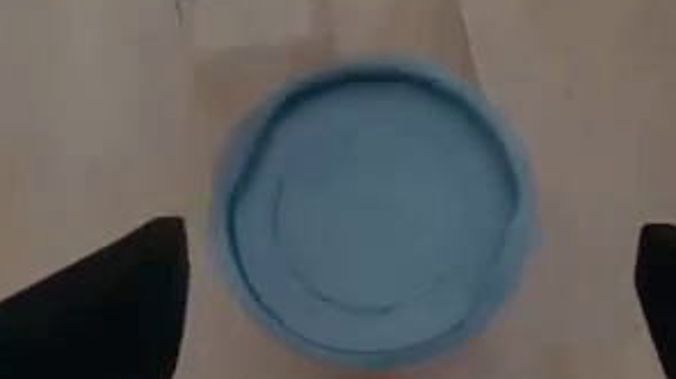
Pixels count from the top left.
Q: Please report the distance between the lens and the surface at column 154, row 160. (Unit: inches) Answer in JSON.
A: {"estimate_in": 9.4}
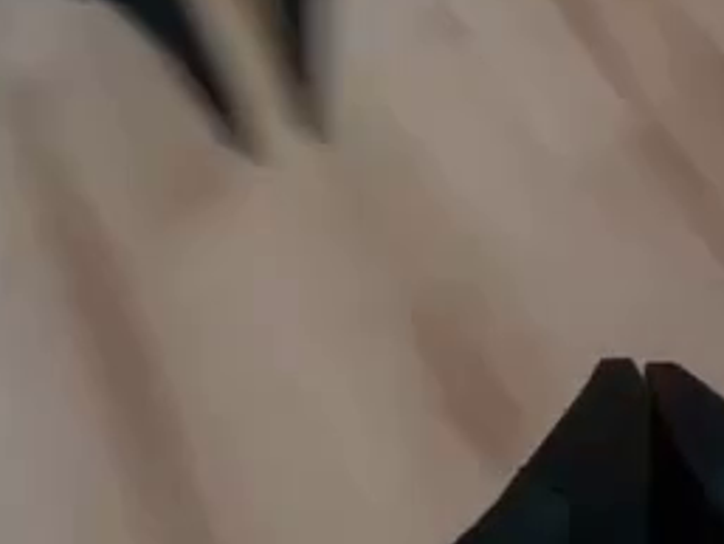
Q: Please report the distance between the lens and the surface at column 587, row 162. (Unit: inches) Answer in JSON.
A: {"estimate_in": 15.2}
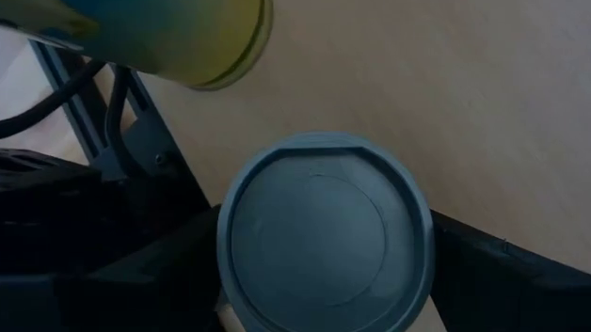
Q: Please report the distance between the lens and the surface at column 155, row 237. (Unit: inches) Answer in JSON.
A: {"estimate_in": 5.4}
